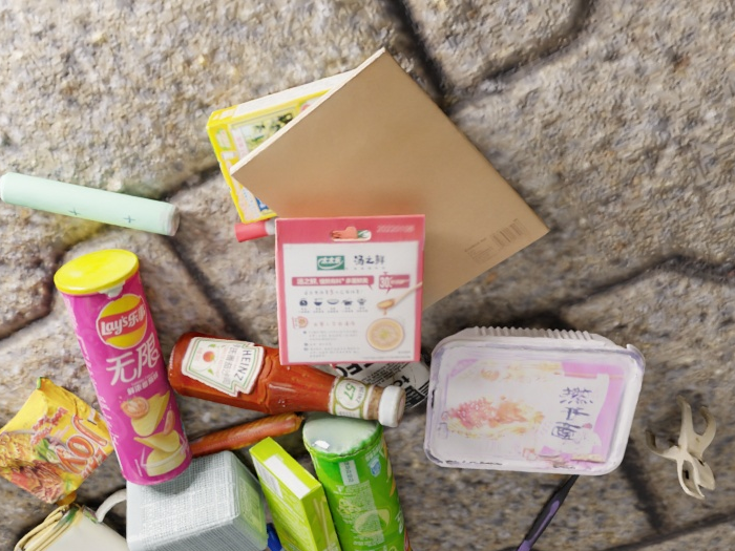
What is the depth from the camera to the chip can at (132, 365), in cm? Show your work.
Opposite edges: (92, 252), (154, 484)
Actual size across the view ≈ 21.3 cm
Size in the image = √((154 - 92)² + (484 - 252)²) = 240 px
Focal length ≈ 960 px
Distance from the camera = focal length · actual size / size in the image = 960 · 21.3 / 240 = 85.2 cm
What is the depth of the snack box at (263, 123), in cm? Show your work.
Opposite edges: (209, 116), (352, 73)
Actual size across the view ≈ 11.5 cm
Size in the image = √((352 - 209)² + (116 - 73)²) = 149 px
Distance from the camera = focal length · actual size / size in the image = 960 · 11.5 / 149 = 74.1 cm
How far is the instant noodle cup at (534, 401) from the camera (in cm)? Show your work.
Opposite edges: (428, 399), (638, 399)
Actual size across the view ≈ 18.3 cm
Size in the image = 638 - 428 = 210 px
Distance from the camera = focal length · actual size / size in the image = 960 · 18.3 / 210 = 83.7 cm
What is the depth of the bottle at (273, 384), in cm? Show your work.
Opposite edges: (171, 357), (404, 411)
Actual size across the view ≈ 20.6 cm
Size in the image = √((404 - 171)² + (411 - 357)²) = 239 px
Distance from the camera = focal length · actual size / size in the image = 960 · 20.6 / 239 = 82.7 cm
